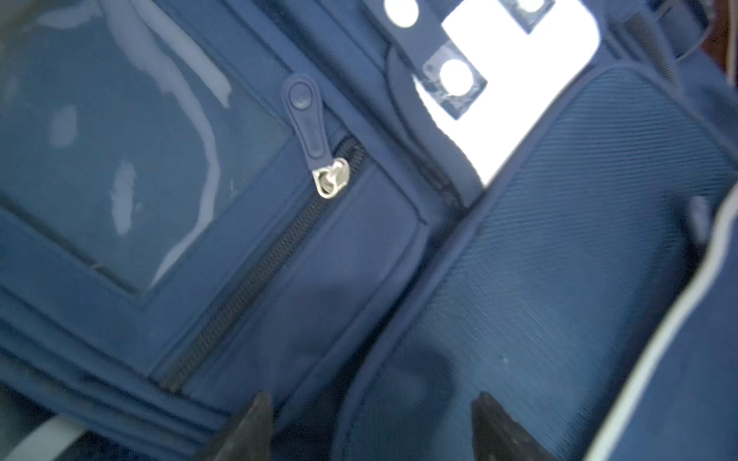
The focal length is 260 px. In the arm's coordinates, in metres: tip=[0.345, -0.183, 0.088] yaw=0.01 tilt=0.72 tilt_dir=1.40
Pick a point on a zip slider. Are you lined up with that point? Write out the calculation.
Zip slider: pixel (301, 98)
Where the gripper would land if lowered straight down: (366, 381)
Error right in the picture ≈ -0.028 m
Error up in the picture ≈ 0.101 m
Picture right, in the arm's axes = (cos(yaw), sin(yaw)) = (cos(0.01), sin(0.01)) = (1.000, 0.010)
Picture up, in the arm's axes = (-sin(yaw), cos(yaw)) = (-0.010, 1.000)
Move = error right × picture right + error up × picture up = -0.028 × (1.000, 0.010) + 0.101 × (-0.010, 1.000) = (-0.029, 0.101) m
Goal = tip + move = (0.345, -0.183) + (-0.029, 0.101) = (0.316, -0.082) m
Distance to move = √((-0.029)² + 0.101²) = 0.105 m
Lined up (within 0.02 m)? 0.105 ≥ 0.02, so no
